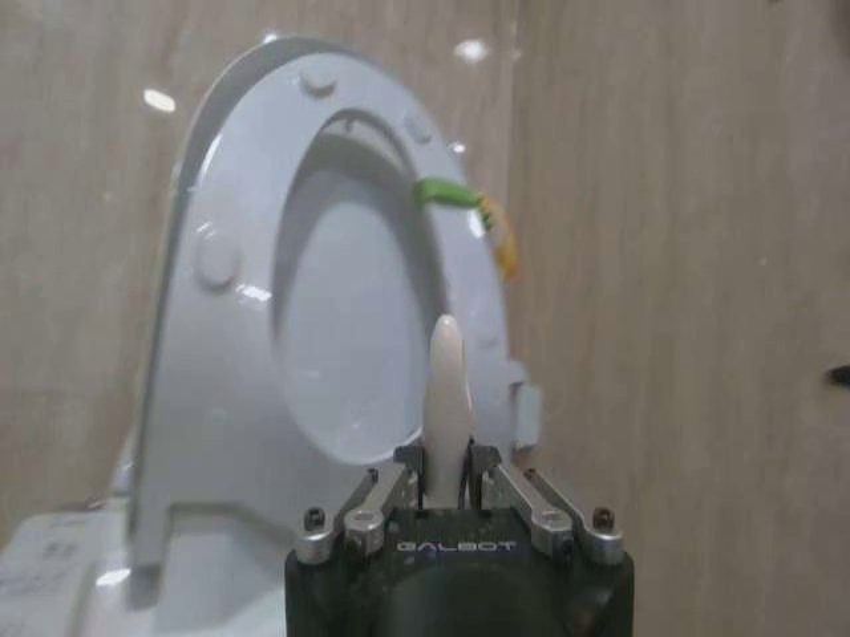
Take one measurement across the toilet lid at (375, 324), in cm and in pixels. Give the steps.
Real size: about 35.0 cm
Opposite edges: (163, 299), (503, 340)
Size in the image = sqrt((503 - 163)^2 + (340 - 299)^2) = 342 px
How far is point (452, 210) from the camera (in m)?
0.546
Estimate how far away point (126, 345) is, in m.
0.649
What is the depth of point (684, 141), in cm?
69.5
